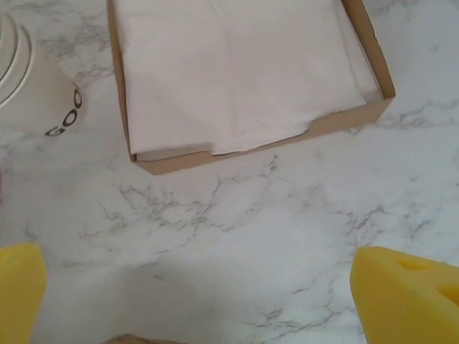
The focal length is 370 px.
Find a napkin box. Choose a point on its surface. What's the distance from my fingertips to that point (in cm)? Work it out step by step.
Where the fingertips would meet: pixel (197, 262), depth ≈ 9.3 cm
Napkin box: pixel (243, 34), depth ≈ 32.4 cm
Forward = object depth − fingertip depth = 32.4 − 9.3 = 23.1 cm
Right of the fingertips ≈ 4.1 cm
Down from the fingertips ≈ -11.2 cm
Total distance = √(forward² + right² + down²) = √(23.1² + 4.1² + (-11.2)²) = 26.0 cm
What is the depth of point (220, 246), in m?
0.313
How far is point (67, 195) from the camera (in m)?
0.357
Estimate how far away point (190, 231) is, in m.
0.322
